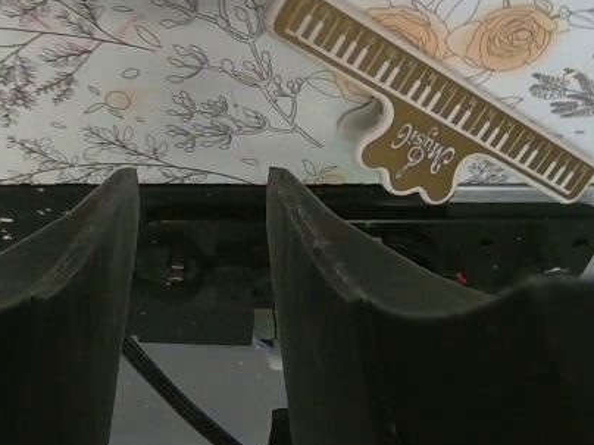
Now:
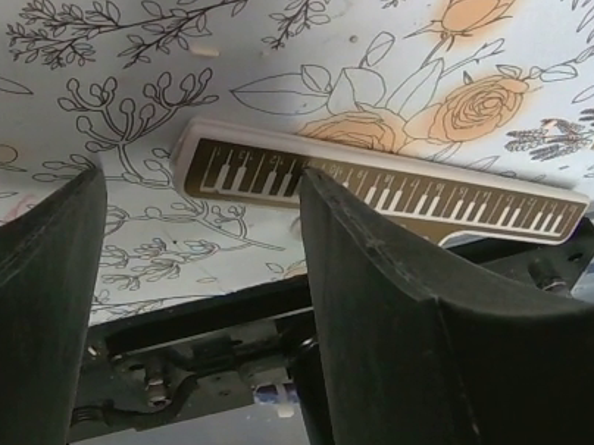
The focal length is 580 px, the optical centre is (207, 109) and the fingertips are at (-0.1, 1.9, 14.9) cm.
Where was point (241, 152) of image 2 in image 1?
[324, 8]
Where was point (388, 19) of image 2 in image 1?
out of view
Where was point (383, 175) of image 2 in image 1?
[428, 72]
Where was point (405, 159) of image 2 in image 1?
[445, 68]
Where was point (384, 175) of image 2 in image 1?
[429, 72]
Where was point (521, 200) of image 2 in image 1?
[539, 143]
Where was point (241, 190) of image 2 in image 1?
[316, 43]
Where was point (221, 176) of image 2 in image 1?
[304, 24]
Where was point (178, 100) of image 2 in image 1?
out of view
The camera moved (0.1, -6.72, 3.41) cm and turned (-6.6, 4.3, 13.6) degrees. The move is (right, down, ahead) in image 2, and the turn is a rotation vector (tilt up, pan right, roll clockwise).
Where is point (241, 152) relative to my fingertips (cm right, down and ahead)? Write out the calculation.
Same point in image 1: (324, 8)
Lens distortion: small
With the camera's turn undone = (324, 8) rotated by (6.6, -4.3, -13.6) degrees = (247, -81)
Parallax in y = -81 - 152 = -233 px
Pixels from centre = -81 - 109 = -190 px
Depth = (focal length * move down - pixels from centre * move ahead) / parallax = (580 * (-6.72) - (-190) * 3.41) / (-233) = (-3897.6 - (-647.9)) / (-233) = -3249.7 / (-233) = 13.9 cm
Right of the camera = (x - centre x) * depth / focal length = (241 - 207) * 13.9 / 580 = 0.8 cm
Down from the camera = (y - centre y) * depth / focal length = (152 - 109) * 13.9 / 580 = 1.0 cm
From the fingertips = (right, down, depth) - fingertips = (0.8, 1.0, 13.9) - (-0.1, 1.9, 14.9) = (0.9, -0.9, -1.0) cm
Would the fingertips close on that exact spot? maybe
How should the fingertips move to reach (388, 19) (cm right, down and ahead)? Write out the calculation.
Same point in image 1: out of view, so can't triangulate
Depth ≈ 13.0 cm
Right of the camera = (x - centre x) * depth / focal length = (388 - 207) * 13.0 / 580 = 4.1 cm
Down from the camera = (y - centre y) * depth / focal length = (19 - 109) * 13.0 / 580 = -2.0 cm
From the fingertips = (right, down, depth) - fingertips = (4.1, -2.0, 13.0) - (-0.1, 1.9, 14.9) = (4.2, -3.9, -1.9) cm
Would the fingertips close on that exact spot? no
